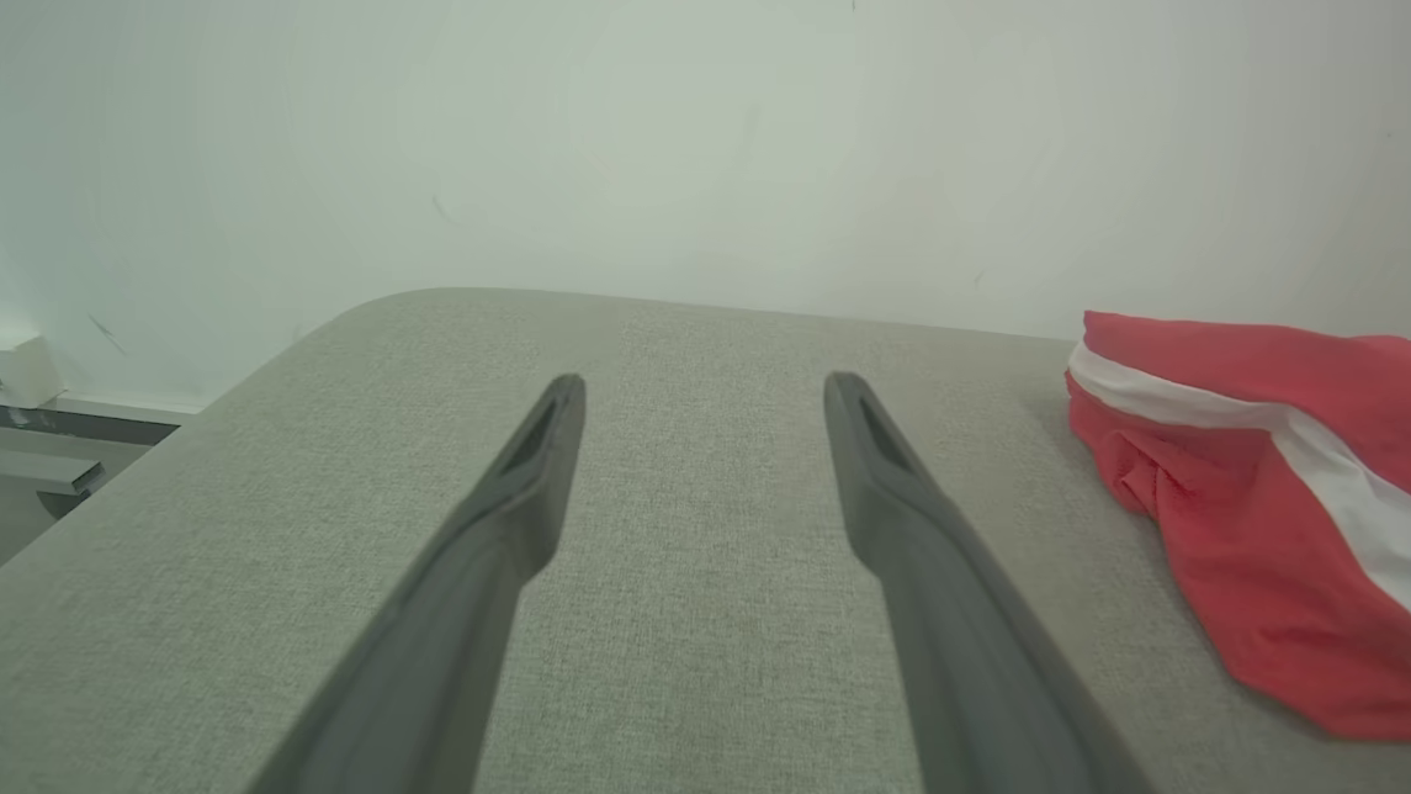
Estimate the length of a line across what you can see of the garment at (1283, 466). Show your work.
Physical size ≈ 14.1 cm
Endpoints: (1266, 692), (1294, 329)
Size in pixels = √((1294 − 1266)² + (692 − 329)²) = 364 px
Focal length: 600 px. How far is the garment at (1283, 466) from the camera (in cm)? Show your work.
Depth = focal length × physical size ÷ size in pixels = 600 × 14.1 ÷ 364 = 23.2 cm
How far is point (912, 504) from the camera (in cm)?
8.2
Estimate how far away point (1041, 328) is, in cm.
66.7
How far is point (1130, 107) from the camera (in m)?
0.56
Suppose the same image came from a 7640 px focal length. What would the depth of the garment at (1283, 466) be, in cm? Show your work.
Depth = focal length × physical size ÷ size in pixels = 7640 × 14.1 ÷ 364 = 295.9 cm
